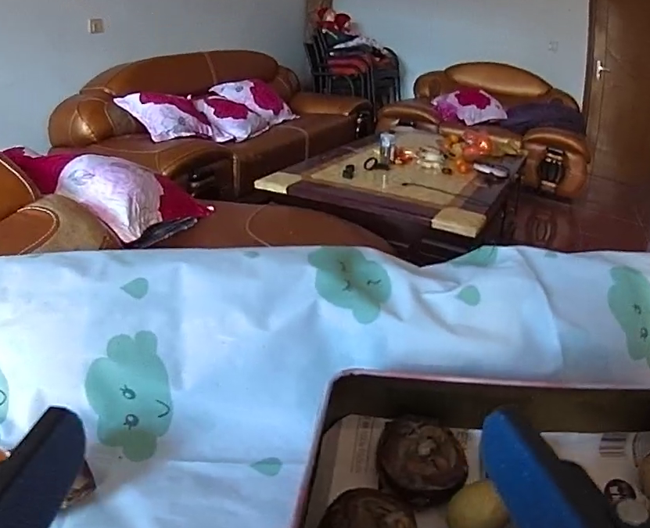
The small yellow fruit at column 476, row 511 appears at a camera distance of 0.16 metres.
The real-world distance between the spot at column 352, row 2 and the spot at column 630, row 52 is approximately 2.60 metres.
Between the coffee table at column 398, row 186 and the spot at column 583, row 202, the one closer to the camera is the coffee table at column 398, row 186.
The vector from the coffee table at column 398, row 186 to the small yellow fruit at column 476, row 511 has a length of 1.52 metres.
